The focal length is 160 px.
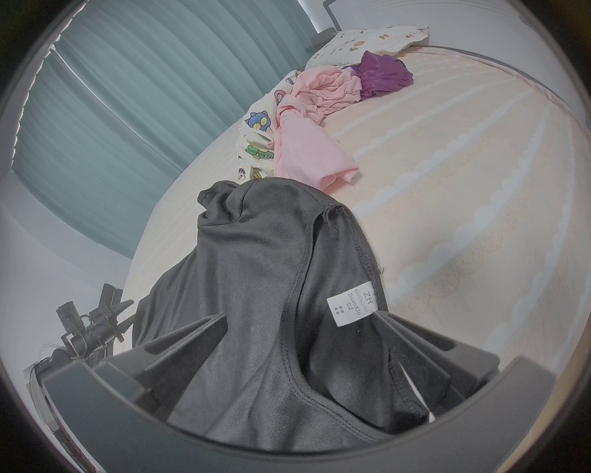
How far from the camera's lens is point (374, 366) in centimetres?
8.1

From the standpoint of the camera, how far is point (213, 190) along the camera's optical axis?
0.292 m

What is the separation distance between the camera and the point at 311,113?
23.5cm

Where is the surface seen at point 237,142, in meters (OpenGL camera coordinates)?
(-0.098, 0.159, -0.236)

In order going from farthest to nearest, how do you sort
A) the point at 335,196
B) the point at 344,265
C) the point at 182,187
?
the point at 182,187 → the point at 335,196 → the point at 344,265

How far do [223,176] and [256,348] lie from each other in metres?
0.400

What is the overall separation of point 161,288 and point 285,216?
0.319m

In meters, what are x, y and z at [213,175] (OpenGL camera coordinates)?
(-0.258, 0.195, -0.447)

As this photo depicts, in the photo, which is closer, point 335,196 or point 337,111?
point 335,196

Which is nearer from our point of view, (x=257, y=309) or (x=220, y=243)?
(x=257, y=309)

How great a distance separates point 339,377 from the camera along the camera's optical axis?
0.284 feet

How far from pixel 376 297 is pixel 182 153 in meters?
1.705

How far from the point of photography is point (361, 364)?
0.085 metres

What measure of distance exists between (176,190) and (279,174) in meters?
0.852

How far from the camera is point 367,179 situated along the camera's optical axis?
0.521ft

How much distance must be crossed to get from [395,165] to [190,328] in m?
0.222

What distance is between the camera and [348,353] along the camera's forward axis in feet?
0.305

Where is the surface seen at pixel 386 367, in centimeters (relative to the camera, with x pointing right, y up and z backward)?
(6.0, -8.5, -7.7)

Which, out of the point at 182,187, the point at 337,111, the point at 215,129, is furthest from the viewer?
the point at 215,129

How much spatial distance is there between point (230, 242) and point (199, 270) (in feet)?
0.228

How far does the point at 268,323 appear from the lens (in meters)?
0.132

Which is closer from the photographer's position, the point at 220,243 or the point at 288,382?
the point at 288,382

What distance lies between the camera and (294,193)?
17.2 centimetres
